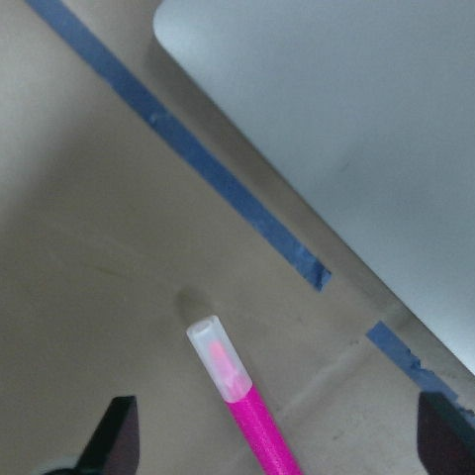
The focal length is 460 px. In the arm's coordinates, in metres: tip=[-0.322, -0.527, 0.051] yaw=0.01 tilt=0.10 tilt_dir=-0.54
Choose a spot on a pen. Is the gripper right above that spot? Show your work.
Pen: at (242, 400)
Spot straight below the gripper: (256, 344)
Error right in the picture ≈ -0.007 m
Error up in the picture ≈ -0.022 m
Picture right, in the arm's axes = (cos(yaw), sin(yaw)) = (cos(0.01), sin(0.01)) = (1.000, 0.010)
Picture up, in the arm's axes = (-sin(yaw), cos(yaw)) = (-0.010, 1.000)
Move = error right * picture right + error up * picture up = -0.007 * (1.000, 0.010) + (-0.022) * (-0.010, 1.000) = (-0.007, -0.022) m
New position = tip + move = (-0.322, -0.527) + (-0.007, -0.022) = (-0.329, -0.549) m
Length of the move = sqrt((-0.007)^2 + (-0.022)^2) = 0.023 m
Lined up (within 0.02 m)? 0.023 >= 0.02, so no
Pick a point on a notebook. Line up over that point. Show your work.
Notebook: at (416, 149)
Spot straight below the gripper: (256, 344)
Error right in the picture ≈ 0.066 m
Error up in the picture ≈ 0.086 m
Picture right, in the arm's axes = (cos(yaw), sin(yaw)) = (cos(0.01), sin(0.01)) = (1.000, 0.010)
Picture up, in the arm's axes = (-sin(yaw), cos(yaw)) = (-0.010, 1.000)
Move = error right * picture right + error up * picture up = 0.066 * (1.000, 0.010) + 0.086 * (-0.010, 1.000) = (0.065, 0.087) m
New position = tip + move = (-0.322, -0.527) + (0.065, 0.087) = (-0.257, -0.440) m
Length of the move = sqrt(0.065^2 + 0.087^2) = 0.109 m
Lined up before moving (within 0.02 m)? 0.109 >= 0.02, so no
